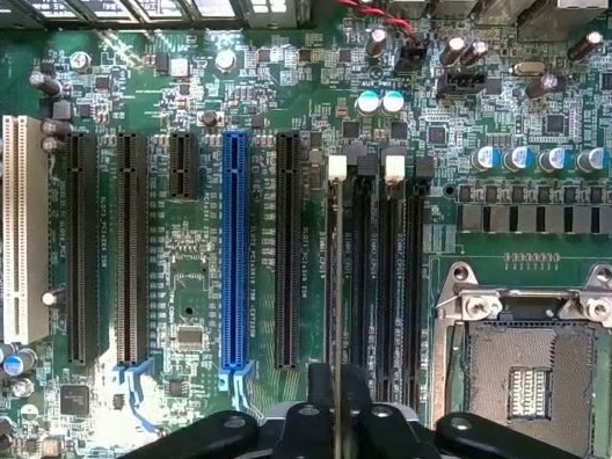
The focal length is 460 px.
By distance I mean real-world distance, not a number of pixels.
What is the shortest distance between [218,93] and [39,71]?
0.239ft

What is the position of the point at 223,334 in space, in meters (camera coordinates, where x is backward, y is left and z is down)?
(-0.174, 0.032, 0.040)

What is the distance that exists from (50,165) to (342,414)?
0.149m

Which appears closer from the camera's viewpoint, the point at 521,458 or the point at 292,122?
the point at 521,458

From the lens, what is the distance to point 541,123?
0.586 feet

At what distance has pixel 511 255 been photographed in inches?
7.04

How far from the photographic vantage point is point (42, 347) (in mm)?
183

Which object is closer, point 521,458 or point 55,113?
point 521,458

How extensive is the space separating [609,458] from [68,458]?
0.714 ft

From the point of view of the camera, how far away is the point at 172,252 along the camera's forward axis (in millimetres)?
182

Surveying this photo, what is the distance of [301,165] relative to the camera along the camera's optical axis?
18.1 centimetres

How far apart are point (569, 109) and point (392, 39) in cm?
7.4

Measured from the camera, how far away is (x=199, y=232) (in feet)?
0.597

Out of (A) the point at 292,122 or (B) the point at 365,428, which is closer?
(B) the point at 365,428

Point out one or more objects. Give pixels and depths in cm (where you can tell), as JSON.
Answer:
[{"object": "ram", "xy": [337, 301]}, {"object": "open processor socket", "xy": [533, 384], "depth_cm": 17.8}]

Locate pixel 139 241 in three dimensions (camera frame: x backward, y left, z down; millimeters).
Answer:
(-176, 65, 5)

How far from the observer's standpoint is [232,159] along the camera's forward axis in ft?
0.561

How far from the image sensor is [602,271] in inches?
7.02
